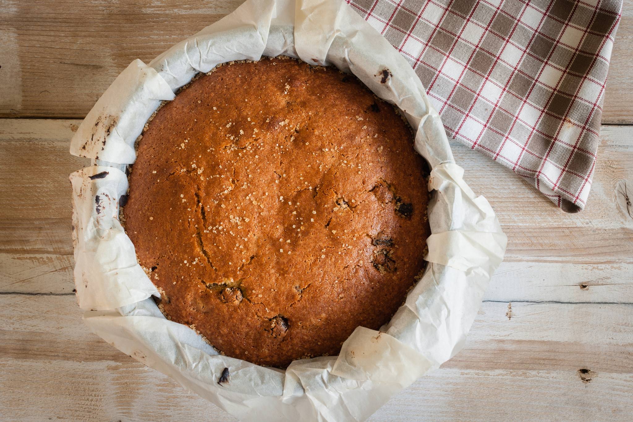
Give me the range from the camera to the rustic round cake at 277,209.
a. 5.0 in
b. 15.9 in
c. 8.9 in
b

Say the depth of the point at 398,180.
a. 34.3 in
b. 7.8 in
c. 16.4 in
c

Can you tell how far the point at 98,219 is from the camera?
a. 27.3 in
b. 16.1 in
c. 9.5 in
b

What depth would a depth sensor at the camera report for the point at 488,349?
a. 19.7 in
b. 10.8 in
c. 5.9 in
a

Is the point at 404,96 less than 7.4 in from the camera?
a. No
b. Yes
a

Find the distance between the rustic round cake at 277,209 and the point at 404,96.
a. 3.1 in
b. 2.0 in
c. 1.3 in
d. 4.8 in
d

